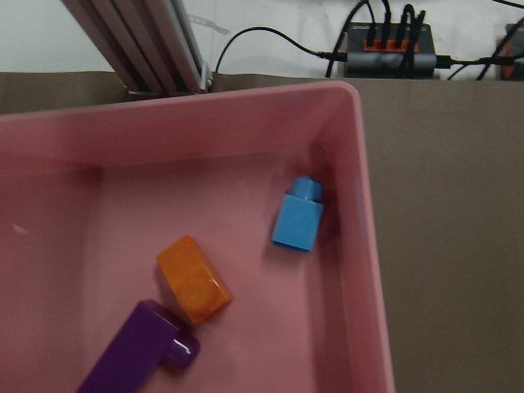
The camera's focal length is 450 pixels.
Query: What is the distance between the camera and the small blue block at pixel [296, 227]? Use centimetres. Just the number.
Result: 34.3
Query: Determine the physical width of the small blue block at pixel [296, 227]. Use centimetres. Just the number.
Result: 3.0
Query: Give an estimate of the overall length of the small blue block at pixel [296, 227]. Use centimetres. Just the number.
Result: 5.7
